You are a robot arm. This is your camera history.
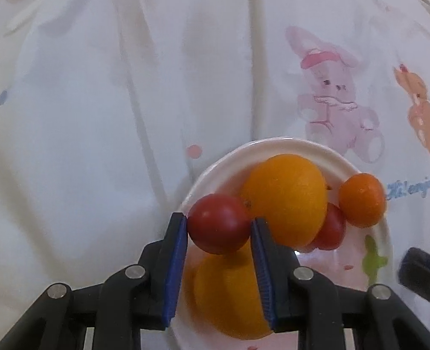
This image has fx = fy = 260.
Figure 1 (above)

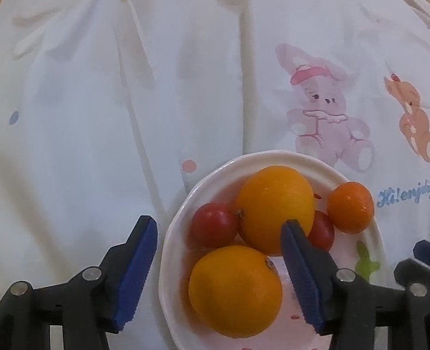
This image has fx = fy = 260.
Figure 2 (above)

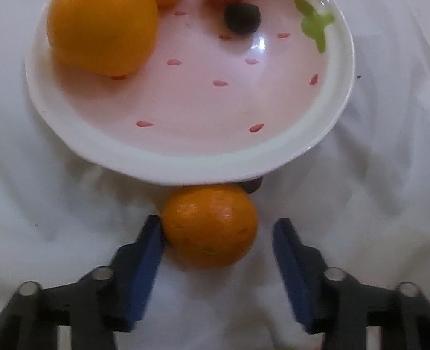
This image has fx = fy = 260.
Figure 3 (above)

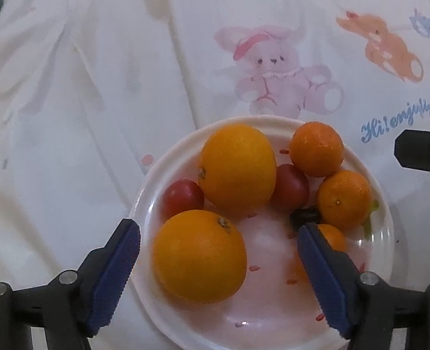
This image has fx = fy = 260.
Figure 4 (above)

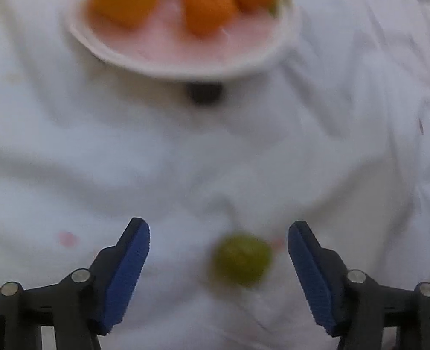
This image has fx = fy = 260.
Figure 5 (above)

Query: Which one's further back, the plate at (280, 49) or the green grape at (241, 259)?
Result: The plate.
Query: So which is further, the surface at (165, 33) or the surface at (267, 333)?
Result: The surface at (165, 33).
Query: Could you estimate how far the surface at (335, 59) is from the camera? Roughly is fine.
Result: 0.20m.
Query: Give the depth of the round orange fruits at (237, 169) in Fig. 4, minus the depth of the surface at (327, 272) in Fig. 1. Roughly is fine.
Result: -0.03m.
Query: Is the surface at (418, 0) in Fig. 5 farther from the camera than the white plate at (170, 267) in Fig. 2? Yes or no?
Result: Yes.
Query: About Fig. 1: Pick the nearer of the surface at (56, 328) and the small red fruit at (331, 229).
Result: The surface at (56, 328).
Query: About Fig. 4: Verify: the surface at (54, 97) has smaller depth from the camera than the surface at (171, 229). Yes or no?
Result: No.
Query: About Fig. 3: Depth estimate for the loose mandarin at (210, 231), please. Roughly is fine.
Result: 0.10m.
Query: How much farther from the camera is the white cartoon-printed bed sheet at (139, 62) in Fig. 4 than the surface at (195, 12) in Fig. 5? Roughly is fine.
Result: 0.09m.
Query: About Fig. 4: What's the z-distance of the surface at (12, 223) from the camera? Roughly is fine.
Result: 0.17m.
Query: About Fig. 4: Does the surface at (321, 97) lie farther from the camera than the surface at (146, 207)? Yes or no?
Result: Yes.
